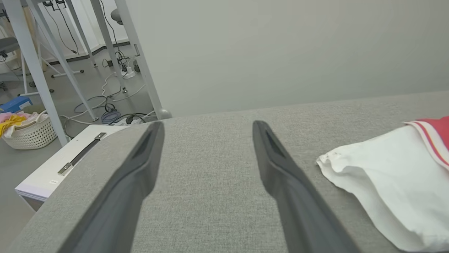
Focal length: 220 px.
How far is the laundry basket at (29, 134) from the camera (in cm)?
113.5
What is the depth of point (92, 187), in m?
0.31
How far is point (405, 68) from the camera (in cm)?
51.2
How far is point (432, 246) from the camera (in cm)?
15.2
